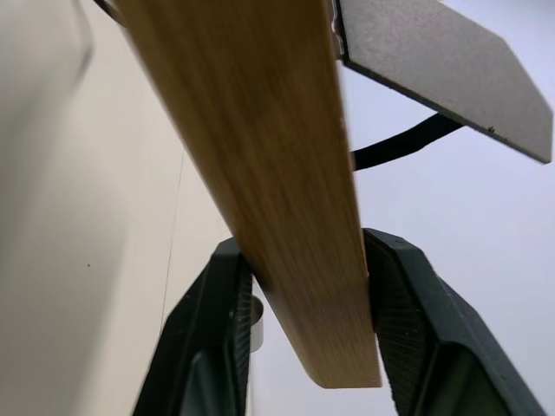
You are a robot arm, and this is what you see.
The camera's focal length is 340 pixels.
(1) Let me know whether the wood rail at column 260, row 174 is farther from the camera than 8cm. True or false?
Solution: False
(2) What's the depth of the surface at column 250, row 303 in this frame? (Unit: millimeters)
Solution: Approximately 80mm
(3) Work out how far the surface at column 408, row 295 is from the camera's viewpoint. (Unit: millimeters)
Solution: Approximately 64mm
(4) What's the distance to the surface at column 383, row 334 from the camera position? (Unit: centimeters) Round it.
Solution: Approximately 8cm
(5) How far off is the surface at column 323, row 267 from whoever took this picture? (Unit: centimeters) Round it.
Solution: Approximately 7cm
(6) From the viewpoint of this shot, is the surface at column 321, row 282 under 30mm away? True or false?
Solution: False
